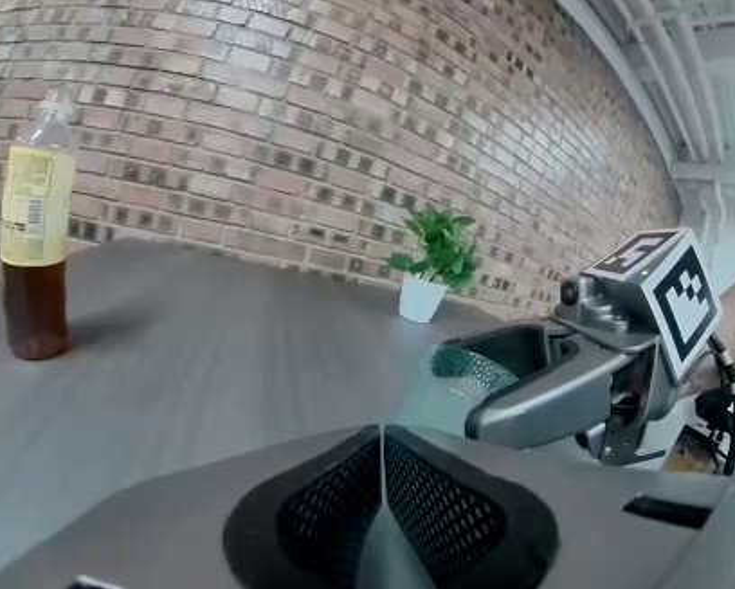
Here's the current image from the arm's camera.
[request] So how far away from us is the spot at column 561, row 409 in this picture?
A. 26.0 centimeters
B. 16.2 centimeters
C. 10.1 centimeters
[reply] C
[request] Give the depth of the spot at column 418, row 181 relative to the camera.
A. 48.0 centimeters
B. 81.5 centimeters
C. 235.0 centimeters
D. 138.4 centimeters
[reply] B
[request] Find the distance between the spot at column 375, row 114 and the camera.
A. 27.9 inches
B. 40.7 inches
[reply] A
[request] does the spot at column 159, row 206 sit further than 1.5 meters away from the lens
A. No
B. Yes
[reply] A
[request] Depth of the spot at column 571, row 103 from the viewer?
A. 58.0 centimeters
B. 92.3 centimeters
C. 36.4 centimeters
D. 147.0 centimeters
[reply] B
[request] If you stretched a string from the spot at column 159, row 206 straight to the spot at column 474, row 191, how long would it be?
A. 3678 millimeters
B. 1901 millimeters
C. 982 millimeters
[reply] C
